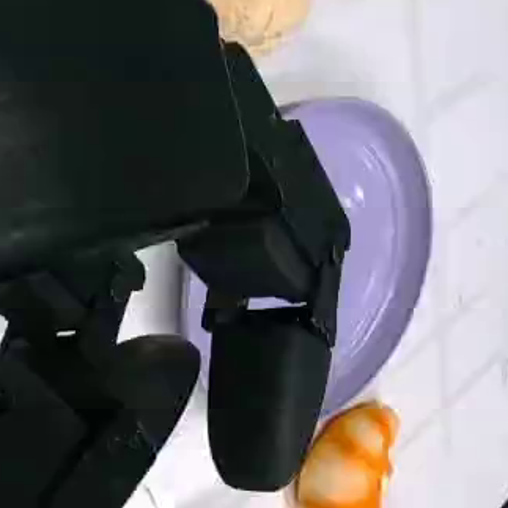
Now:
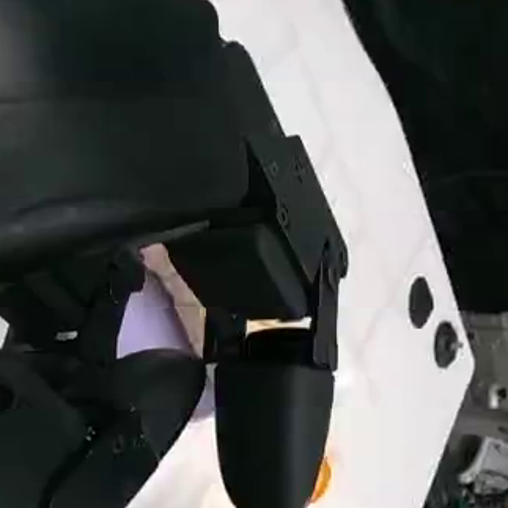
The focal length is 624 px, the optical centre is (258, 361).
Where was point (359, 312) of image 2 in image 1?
[463, 361]
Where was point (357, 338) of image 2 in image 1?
[452, 387]
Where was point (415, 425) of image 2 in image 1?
[476, 484]
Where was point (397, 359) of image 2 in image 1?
[482, 416]
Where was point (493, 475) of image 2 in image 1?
out of view
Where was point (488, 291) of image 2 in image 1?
out of view
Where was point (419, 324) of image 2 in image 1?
out of view
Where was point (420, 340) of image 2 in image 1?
out of view
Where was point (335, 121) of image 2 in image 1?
out of view
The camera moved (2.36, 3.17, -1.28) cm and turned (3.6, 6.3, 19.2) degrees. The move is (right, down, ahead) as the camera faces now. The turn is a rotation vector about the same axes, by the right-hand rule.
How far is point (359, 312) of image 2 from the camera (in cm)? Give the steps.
Same point in image 1: (463, 361)
Lens distortion: small
With the camera's turn undone = (463, 361) rotated by (-3.6, -6.3, -19.2) degrees = (386, 345)
Disparity in y = 345 - 312 = 33 px
Pixels from centre = 345 - 361 = -16 px
Depth = (focal length · move down - pixels from centre · move ahead) / disparity = (624 · 3.17 - (-16) · (-1.28)) / 33 = (1978.08 - 20.48) / 33 = 1957.6 / 33 = 59.3 cm
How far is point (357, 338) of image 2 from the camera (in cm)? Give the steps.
Same point in image 1: (452, 387)
Lens distortion: small
With the camera's turn undone = (452, 387) rotated by (-3.6, -6.3, -19.2) degrees = (385, 372)
Disparity in y = 372 - 338 = 34 px
Pixels from centre = 372 - 361 = 11 px
Depth = (focal length · move down - pixels from centre · move ahead) / disparity = (624 · 3.17 - 11 · (-1.28)) / 34 = (1978.08 - (-14.08)) / 34 = 1992.16 / 34 = 58.6 cm
